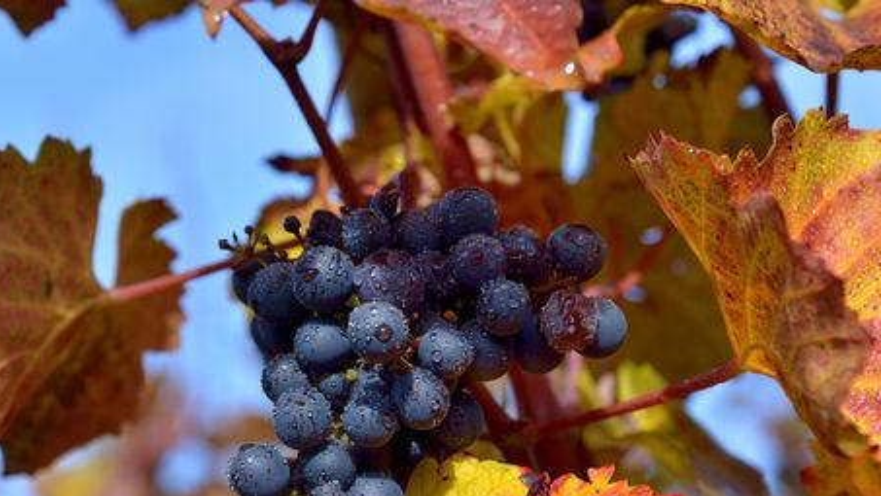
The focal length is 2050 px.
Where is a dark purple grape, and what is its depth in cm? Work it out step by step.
Pixel: (391, 281)
Endpoints: (356, 267), (424, 294)
Size in pixels = sqrt((424 - 356)**2 + (294 - 267)**2) = 73 px
Actual size ~ 1.3 cm
Depth = focal length * actual size / size in pixels = 2050 * 1.3 / 73 = 36.5 cm
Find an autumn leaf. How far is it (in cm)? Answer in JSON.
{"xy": [34, 321], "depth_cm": 44.1}
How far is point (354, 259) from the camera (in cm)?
37.0
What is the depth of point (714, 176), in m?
0.352
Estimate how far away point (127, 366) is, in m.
0.496
